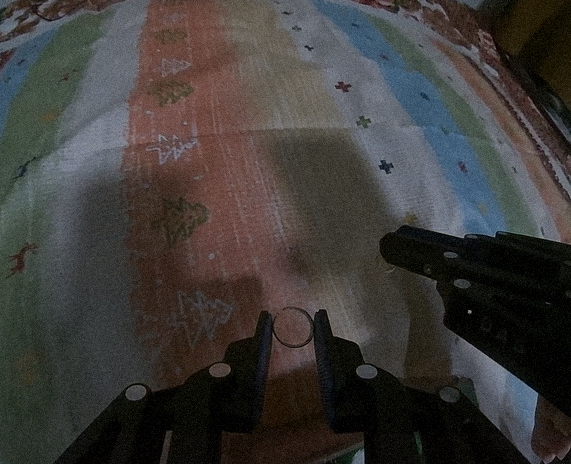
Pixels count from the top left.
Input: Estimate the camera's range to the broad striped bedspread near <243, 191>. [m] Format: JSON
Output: {"result_m": 0.205}
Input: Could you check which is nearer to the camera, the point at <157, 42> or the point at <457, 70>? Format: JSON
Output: {"result": "point at <157, 42>"}
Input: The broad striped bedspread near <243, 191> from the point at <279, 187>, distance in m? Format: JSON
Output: {"result_m": 0.029}
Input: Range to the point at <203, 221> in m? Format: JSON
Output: {"result_m": 0.188}
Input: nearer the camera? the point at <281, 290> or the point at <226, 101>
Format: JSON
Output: {"result": "point at <281, 290>"}
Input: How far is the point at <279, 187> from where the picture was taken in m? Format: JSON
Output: {"result_m": 0.215}
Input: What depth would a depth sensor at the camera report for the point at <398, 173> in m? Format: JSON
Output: {"result_m": 0.253}
